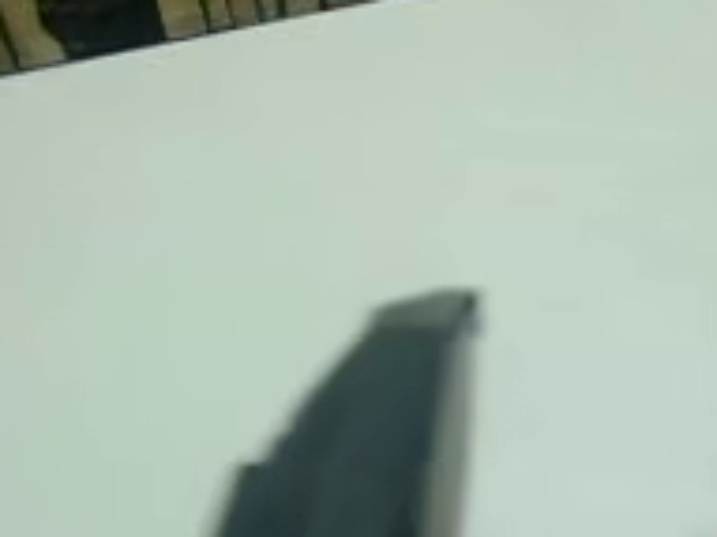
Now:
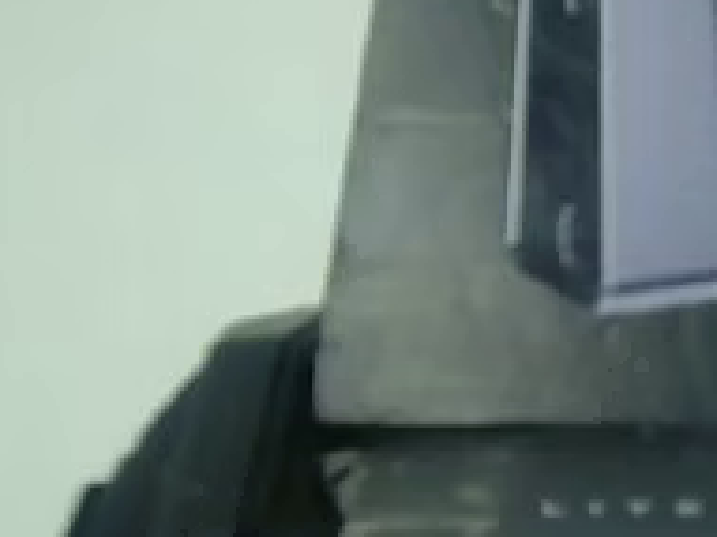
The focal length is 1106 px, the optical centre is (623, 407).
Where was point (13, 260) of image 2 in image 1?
[340, 256]
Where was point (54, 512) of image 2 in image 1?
hidden
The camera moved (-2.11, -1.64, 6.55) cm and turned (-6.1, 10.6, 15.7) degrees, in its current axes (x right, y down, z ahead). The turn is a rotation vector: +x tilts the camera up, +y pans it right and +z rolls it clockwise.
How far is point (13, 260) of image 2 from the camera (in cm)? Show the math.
In image 1: (340, 256)
Lens distortion: small
With the camera's turn undone = (340, 256) rotated by (6.1, -10.6, -15.7) degrees = (52, 240)
Disparity in x = 52 − 13 = 39 px
Pixels from centre = 52 − 623 = -571 px
Depth = (focal length × move right − pixels from centre × move ahead) / disparity = (1106 × (-2.11) − (-571) × 6.55) / 39 = (-2333.66 − (-3740.05)) / 39 = 1406.39 / 39 = 36.1 cm
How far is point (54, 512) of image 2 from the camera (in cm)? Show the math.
In image 1: hidden, so can't triangulate
Depth by eye ≈ 27.7 cm
